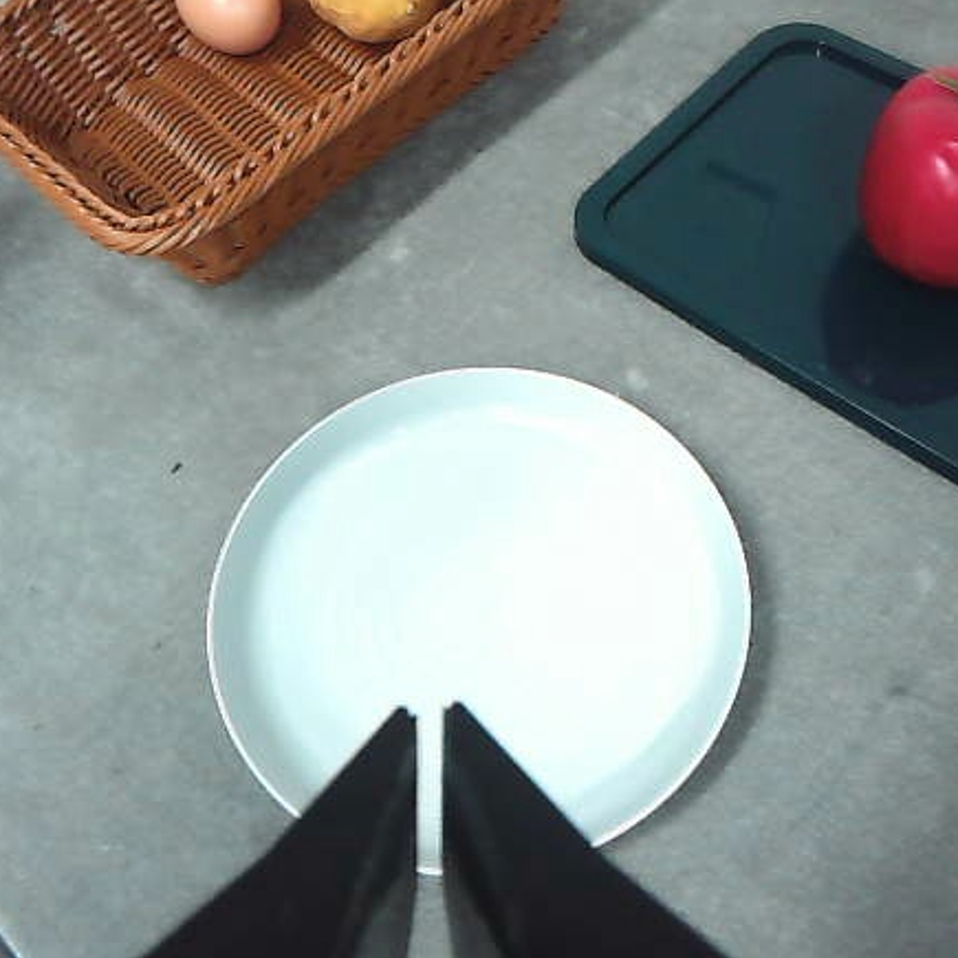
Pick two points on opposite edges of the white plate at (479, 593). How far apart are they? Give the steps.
Physical span: about 18.6 cm
Opposite edges: (209, 662), (748, 568)
Apparent span = sqrt((748 - 209)^2 + (662 - 568)^2) = 547 px
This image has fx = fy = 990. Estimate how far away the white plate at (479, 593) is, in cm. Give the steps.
Distance = focal length * physical span / apparent span = 990 * 18.6 / 547 = 33.7 cm
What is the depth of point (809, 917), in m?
0.295
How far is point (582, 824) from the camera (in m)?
0.307
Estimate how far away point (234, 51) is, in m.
0.496
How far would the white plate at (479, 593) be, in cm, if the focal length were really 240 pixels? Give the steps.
Distance = focal length * physical span / apparent span = 240 * 18.6 / 547 = 8.2 cm
